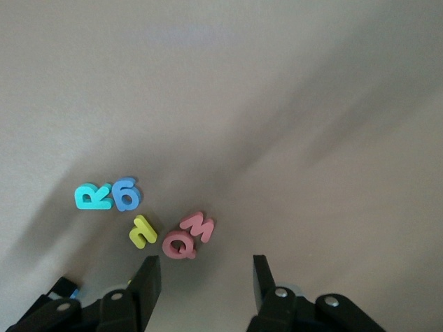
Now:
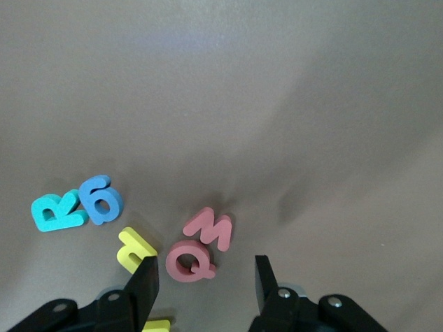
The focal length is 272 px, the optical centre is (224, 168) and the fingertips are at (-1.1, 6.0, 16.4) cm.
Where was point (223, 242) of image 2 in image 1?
[205, 237]
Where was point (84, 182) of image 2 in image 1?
[117, 181]
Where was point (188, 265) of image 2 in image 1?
[178, 247]
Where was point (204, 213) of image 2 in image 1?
[197, 216]
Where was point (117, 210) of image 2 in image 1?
[137, 203]
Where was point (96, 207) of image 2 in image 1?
[122, 199]
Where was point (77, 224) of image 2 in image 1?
[106, 208]
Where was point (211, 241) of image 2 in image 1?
[197, 235]
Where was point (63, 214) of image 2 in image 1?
[97, 200]
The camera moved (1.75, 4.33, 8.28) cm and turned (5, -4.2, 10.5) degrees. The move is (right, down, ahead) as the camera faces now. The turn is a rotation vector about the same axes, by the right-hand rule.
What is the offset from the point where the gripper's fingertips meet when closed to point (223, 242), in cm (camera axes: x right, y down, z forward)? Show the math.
Match in image 1: (205, 237)
Lens distortion: small
Without the rotation = (205, 237) rotated by (-5, 4.2, -10.5) degrees = (240, 263)
Parallax in y = 263 − 242 = 21 px
Pixels from centre = 263 − 168 = 95 px
Depth = (focal length × move down − pixels from centre × move ahead) ÷ parallax = (272 × 4.33 − 95 × 8.28) ÷ 21 = (1177.76 − 786.6) ÷ 21 = 391.16 ÷ 21 = 18.6 cm
Right of the camera = (x − centre x) × depth ÷ focal length = (223 − 224) × 18.6 ÷ 272 = -0.1 cm
Down from the camera = (y − centre y) × depth ÷ focal length = (242 − 168) × 18.6 ÷ 272 = 5.1 cm
From the fingertips = (right, down, depth) − fingertips = (-0.1, 5.1, 18.6) − (-1.1, 6.0, 16.4) = (1.0, -0.9, 2.2) cm
Between the fingers? no
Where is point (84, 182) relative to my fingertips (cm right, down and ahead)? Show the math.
Match in image 1: (117, 181)
Lens distortion: small
Without the rotation = (117, 181) rotated by (-5, 4.2, -10.5) degrees = (145, 221)
Parallax in x = 145 − 84 = 61 px
Pixels from centre = 145 − 224 = -79 px
Depth = (focal length × move right − pixels from centre × move ahead) ÷ parallax = (272 × 1.75 − (-79) × 8.28) ÷ 61 = (476 − (-654.12)) ÷ 61 = 1130.12 ÷ 61 = 18.5 cm
Right of the camera = (x − centre x) × depth ÷ focal length = (84 − 224) × 18.5 ÷ 272 = -9.5 cm
Down from the camera = (y − centre y) × depth ÷ focal length = (182 − 168) × 18.5 ÷ 272 = 1.0 cm
From the fingertips = (right, down, depth) − fingertips = (-9.5, 1.0, 18.5) − (-1.1, 6.0, 16.4) = (-8.4, -5.0, 2.1) cm
Between the fingers? no
